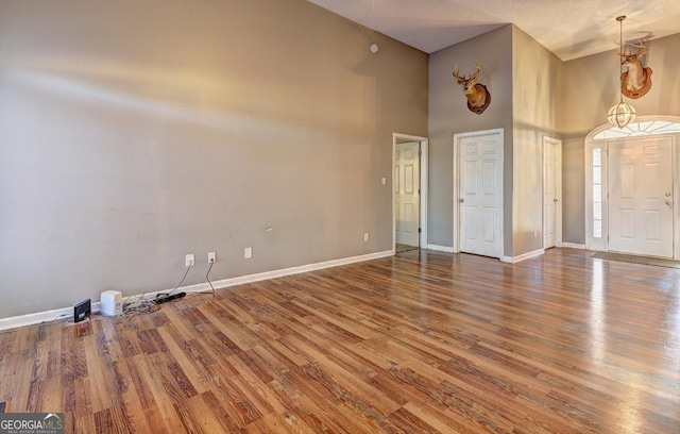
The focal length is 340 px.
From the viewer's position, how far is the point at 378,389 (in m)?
1.97

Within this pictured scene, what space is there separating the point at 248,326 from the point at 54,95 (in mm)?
2670

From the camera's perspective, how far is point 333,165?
198 inches

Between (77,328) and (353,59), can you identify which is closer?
(77,328)

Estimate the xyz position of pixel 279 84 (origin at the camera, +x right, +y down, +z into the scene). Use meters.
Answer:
(-0.77, -1.71, 4.41)

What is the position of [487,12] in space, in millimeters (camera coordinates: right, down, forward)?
(2055, -2856, 4773)

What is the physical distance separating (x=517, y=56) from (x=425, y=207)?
111 inches

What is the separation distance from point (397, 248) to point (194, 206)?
3.96 metres

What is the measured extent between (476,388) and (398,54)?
5399mm

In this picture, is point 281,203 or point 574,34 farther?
point 574,34

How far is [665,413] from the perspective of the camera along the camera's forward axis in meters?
1.75

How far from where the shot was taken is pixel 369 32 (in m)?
5.39

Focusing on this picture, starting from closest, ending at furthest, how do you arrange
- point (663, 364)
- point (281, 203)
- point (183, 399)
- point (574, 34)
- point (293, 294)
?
point (183, 399), point (663, 364), point (293, 294), point (281, 203), point (574, 34)

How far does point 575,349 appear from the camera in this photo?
8.04 feet

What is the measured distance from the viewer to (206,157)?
388 cm

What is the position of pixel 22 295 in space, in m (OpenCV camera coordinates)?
(-2.74, 0.68, 2.96)

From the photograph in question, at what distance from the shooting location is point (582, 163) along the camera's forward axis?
640cm

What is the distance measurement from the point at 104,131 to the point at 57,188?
2.17 ft

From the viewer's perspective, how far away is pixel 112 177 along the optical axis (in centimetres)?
332

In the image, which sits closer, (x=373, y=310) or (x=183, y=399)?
(x=183, y=399)

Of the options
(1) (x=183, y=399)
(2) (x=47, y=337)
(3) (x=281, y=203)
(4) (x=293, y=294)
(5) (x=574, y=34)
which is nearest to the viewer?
(1) (x=183, y=399)

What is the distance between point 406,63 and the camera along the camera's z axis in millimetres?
5969

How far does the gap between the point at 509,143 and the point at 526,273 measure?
78.7 inches
